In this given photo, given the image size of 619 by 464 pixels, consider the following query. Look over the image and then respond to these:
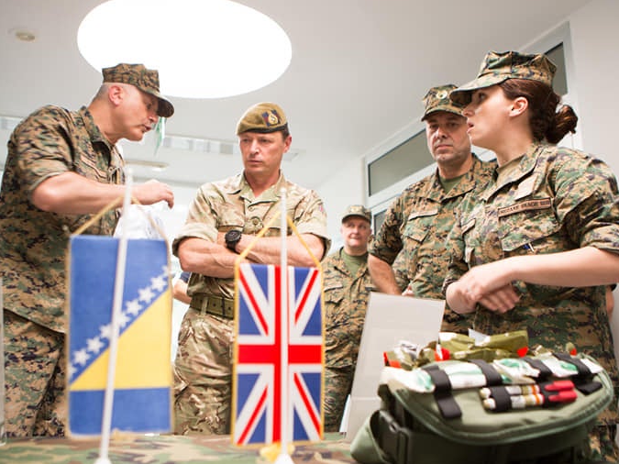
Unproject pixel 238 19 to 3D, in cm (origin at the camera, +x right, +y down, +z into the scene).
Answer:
(-44, -131, 347)

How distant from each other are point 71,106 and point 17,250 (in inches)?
142

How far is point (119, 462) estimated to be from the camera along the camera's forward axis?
805 millimetres

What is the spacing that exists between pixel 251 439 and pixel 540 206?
3.28 ft

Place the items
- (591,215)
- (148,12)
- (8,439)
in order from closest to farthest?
(8,439) < (591,215) < (148,12)

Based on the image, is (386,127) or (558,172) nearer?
(558,172)

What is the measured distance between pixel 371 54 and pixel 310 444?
3249mm

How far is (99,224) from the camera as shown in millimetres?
1596

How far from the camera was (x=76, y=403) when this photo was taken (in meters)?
0.65

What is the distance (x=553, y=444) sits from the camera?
874 mm

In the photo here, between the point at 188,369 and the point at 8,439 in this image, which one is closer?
the point at 8,439

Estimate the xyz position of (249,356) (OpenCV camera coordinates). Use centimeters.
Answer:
(-8, 17, 74)

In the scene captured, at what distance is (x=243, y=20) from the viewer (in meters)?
3.48

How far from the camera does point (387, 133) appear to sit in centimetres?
529

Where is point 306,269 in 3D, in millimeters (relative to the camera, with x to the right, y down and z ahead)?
(-5, 54, 807)

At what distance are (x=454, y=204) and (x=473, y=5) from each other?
5.08 ft

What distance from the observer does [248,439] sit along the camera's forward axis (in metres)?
0.72

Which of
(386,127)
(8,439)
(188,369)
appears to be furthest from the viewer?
(386,127)

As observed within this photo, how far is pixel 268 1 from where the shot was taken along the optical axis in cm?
329

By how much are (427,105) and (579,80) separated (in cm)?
124

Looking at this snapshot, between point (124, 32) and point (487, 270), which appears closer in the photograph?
point (487, 270)

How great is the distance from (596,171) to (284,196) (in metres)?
0.88

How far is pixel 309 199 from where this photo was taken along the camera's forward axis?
1997 mm
